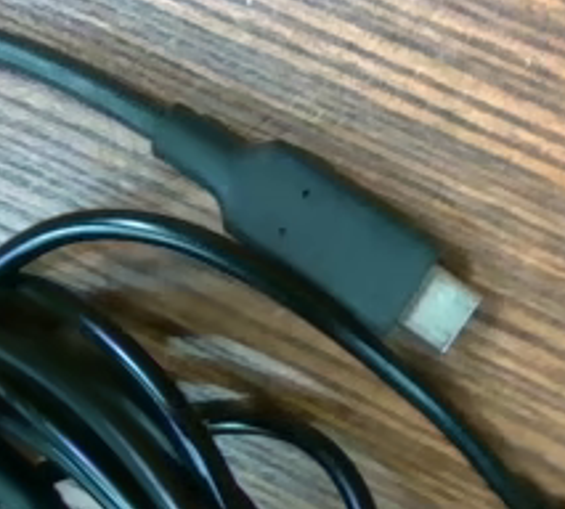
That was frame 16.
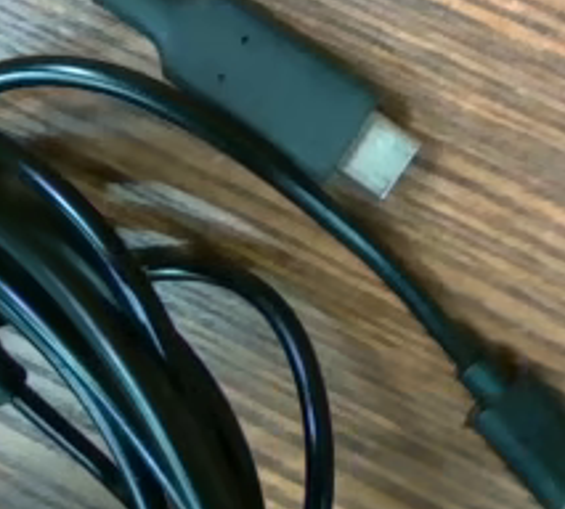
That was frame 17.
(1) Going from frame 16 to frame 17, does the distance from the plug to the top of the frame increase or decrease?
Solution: decrease
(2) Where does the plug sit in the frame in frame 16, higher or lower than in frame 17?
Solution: lower
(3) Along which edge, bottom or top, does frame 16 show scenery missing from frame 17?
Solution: top
